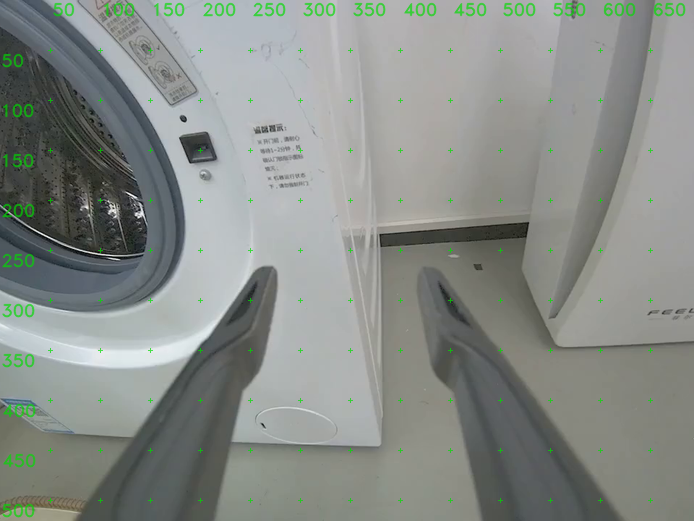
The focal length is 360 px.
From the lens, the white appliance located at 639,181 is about 15.7 inches away.
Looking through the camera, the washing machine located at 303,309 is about 13.4 inches away.
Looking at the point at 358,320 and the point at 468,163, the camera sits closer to the point at 358,320.
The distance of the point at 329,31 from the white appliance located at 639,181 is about 14.8 inches.
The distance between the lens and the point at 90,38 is 8.9 inches.
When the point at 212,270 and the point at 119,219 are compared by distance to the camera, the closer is the point at 212,270.
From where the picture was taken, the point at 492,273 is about 31.5 inches away.
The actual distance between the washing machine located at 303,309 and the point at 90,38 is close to 10.3 inches.
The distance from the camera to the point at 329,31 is 12.0 inches.
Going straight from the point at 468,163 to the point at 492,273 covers 9.8 inches.
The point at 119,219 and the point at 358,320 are 19.4 inches apart.
